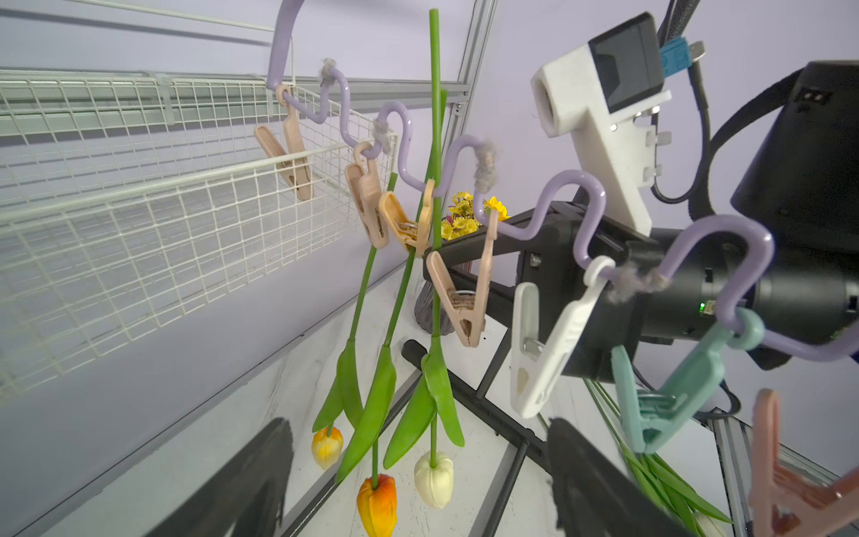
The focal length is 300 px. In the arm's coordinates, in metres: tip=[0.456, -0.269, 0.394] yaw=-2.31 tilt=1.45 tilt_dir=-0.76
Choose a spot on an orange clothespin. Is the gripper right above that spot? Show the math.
Orange clothespin: pixel (410, 232)
Going straight down, the gripper lands: below the picture
Gap right in the picture ≈ -0.009 m
Gap up in the picture ≈ 0.112 m
Picture right, in the arm's axes = (cos(yaw), sin(yaw)) = (cos(-2.31), sin(-2.31)) = (-0.674, -0.739)
Picture up, in the arm's axes = (-sin(yaw), cos(yaw)) = (0.739, -0.674)
Move = gap right × picture right + gap up × picture up = -0.009 × (-0.674, -0.739) + 0.112 × (0.739, -0.674) = (0.089, -0.069) m
Goal = tip + move = (0.456, -0.269) + (0.089, -0.069) = (0.545, -0.338) m
Length of the move = √(0.089² + (-0.069)²) = 0.113 m
Lined up (within 0.02 m)? 0.113 ≥ 0.02, so no
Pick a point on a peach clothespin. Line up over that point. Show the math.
Peach clothespin: pixel (463, 304)
Going straight down, the gripper lands: below the picture
Gap right in the picture ≈ 0.026 m
Gap up in the picture ≈ 0.079 m
Picture right, in the arm's axes = (cos(yaw), sin(yaw)) = (cos(-2.31), sin(-2.31)) = (-0.674, -0.739)
Picture up, in the arm's axes = (-sin(yaw), cos(yaw)) = (0.739, -0.674)
Move = gap right × picture right + gap up × picture up = 0.026 × (-0.674, -0.739) + 0.079 × (0.739, -0.674) = (0.041, -0.072) m
Goal = tip + move = (0.456, -0.269) + (0.041, -0.072) = (0.497, -0.341) m
Length of the move = √(0.041² + (-0.072)²) = 0.083 m
Lined up before moving (within 0.02 m)? 0.083 ≥ 0.02, so no
